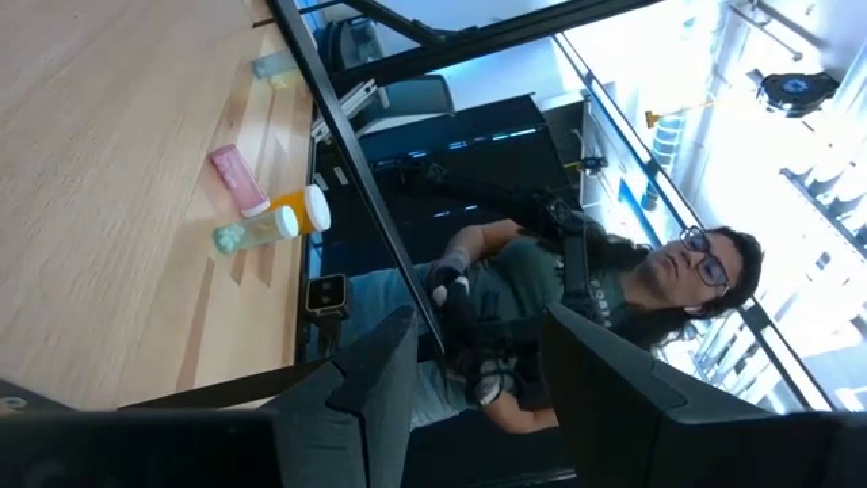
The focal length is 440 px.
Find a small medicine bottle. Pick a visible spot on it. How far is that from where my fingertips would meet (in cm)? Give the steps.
Where the fingertips would meet: at (478, 325), depth: about 11.0 cm
Small medicine bottle: at (268, 228), depth: about 36.3 cm
Forward = object depth - fingertip depth = 36.3 - 11.0 = 25.3 cm
Right of the fingertips: about -15.0 cm
Down from the fingertips: about -3.5 cm
Distance = sqrt(forward^2 + right^2 + down^2) = sqrt(25.3^2 + (-15.0)^2 + (-3.5)^2) = 29.6 cm
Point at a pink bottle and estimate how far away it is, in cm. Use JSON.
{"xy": [251, 201], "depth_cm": 40.8}
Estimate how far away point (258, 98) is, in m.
0.522
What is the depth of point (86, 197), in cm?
24.5
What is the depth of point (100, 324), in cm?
23.2
